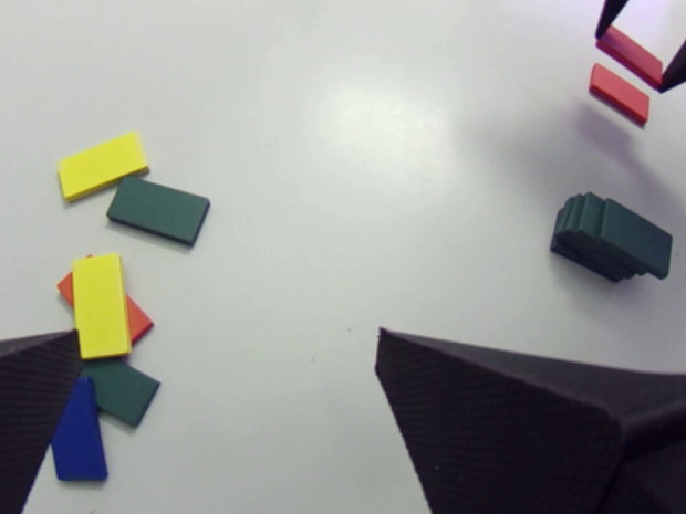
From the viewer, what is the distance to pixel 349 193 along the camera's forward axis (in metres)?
0.219

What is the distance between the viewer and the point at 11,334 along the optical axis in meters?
0.181

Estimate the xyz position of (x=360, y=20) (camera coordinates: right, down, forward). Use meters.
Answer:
(0.014, -0.128, 0.255)

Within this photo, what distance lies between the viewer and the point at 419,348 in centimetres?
9.9

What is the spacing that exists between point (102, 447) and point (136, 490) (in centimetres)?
2.2

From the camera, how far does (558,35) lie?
27.0 cm

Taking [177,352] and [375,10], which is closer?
[177,352]

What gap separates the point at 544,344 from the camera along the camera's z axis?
8.15 inches

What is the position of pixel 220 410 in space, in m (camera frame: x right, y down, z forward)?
(-0.045, 0.060, 0.184)

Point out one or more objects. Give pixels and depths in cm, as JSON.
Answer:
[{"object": "table", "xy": [365, 206], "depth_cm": 21.8}, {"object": "blue brick", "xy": [80, 432], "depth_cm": 16.7}, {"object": "yellow brick", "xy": [102, 305], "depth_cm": 18.0}]

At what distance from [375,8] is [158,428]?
9.47 inches

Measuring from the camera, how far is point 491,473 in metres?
0.075

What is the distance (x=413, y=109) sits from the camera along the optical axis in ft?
0.781

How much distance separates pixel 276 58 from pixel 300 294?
4.86 inches

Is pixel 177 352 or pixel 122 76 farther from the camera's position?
pixel 122 76

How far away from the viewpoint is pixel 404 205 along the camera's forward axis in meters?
0.221

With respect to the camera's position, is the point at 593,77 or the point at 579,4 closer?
the point at 593,77

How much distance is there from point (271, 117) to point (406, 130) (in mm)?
64
